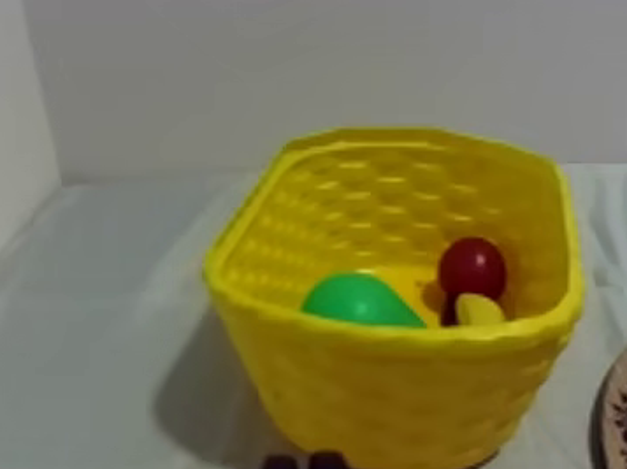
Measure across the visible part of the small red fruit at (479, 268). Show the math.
Actual span ≈ 4.5 cm
Endpoints: (439, 268), (504, 268)
Span in pixels = 504 - 439 = 65 px
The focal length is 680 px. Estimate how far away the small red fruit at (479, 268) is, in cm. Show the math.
Depth = focal length * actual span / span in pixels = 680 * 4.5 / 65 = 47.1 cm
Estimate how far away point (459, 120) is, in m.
0.647
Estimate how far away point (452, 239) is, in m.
0.485
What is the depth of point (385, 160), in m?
0.475
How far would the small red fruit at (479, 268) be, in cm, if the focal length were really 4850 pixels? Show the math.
Depth = focal length * actual span / span in pixels = 4850 * 4.5 / 65 = 335.8 cm
